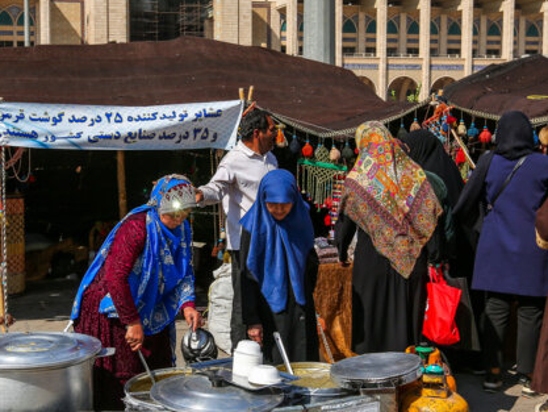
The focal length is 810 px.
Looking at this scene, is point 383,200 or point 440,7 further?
point 440,7

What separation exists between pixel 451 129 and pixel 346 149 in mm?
987

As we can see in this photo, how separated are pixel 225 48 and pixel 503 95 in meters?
3.05

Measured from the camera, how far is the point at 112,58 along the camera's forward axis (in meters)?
7.88

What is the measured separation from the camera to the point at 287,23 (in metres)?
33.8

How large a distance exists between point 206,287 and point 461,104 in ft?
11.4

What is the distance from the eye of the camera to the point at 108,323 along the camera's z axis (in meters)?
3.58

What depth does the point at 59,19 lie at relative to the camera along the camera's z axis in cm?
3213

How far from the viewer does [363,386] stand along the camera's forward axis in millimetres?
3203

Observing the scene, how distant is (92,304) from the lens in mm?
3586

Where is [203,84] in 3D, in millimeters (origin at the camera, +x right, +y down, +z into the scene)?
(-663, -1124, 7620)

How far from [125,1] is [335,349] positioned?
87.0 feet

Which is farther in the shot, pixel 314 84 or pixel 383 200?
pixel 314 84

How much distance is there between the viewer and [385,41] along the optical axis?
35726mm

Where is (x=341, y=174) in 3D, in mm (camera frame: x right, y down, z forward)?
(630, -296, 7766)

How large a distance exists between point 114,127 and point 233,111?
3.16 feet

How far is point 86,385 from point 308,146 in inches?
164

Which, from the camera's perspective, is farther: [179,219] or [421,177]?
[421,177]

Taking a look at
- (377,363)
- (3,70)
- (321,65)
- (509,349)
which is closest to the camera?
(377,363)

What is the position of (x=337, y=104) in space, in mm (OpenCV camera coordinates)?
(610, -983, 8036)

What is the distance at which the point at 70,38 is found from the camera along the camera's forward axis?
3240 cm

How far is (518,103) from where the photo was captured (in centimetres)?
843

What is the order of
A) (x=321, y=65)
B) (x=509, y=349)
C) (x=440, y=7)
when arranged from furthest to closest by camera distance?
(x=440, y=7) → (x=321, y=65) → (x=509, y=349)
